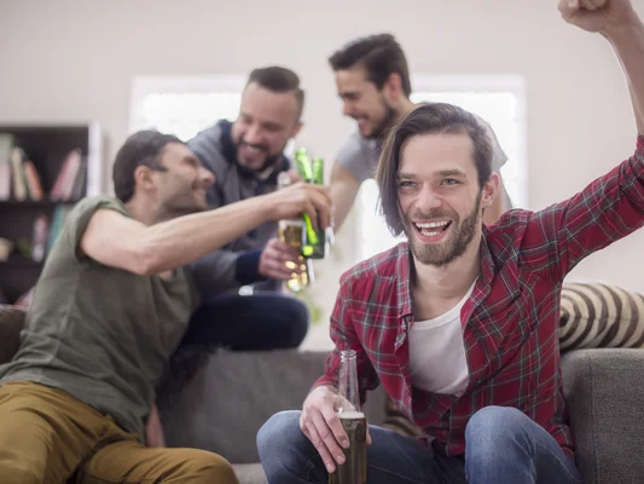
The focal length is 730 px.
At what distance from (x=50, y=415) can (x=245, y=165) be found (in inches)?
48.1

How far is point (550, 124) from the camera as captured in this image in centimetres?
430

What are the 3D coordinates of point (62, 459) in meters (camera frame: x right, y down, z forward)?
(-0.56, 0.47, 1.58)

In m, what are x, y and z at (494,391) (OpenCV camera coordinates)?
(0.35, 0.30, 1.46)

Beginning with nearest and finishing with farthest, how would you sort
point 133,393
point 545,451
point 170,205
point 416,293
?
point 545,451, point 416,293, point 133,393, point 170,205

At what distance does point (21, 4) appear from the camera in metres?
4.62

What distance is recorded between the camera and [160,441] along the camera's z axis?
1902 mm

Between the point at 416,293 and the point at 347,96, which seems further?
the point at 347,96

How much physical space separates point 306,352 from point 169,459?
1.89ft

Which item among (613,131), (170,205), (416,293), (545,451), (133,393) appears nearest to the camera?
(545,451)

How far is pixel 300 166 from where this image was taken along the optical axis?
7.26 feet

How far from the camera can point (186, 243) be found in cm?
177

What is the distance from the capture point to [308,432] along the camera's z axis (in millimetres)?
1369

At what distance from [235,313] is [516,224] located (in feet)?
2.91

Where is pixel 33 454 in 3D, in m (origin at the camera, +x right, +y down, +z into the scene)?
(-0.58, 0.42, 1.47)

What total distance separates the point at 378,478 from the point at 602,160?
10.9 ft

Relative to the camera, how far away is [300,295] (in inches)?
165

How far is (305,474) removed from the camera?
139cm

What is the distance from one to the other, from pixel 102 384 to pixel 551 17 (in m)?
3.62

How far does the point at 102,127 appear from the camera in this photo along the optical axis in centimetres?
449

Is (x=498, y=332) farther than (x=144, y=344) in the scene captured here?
No

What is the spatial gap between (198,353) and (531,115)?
2.97 m

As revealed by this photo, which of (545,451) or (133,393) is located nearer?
(545,451)
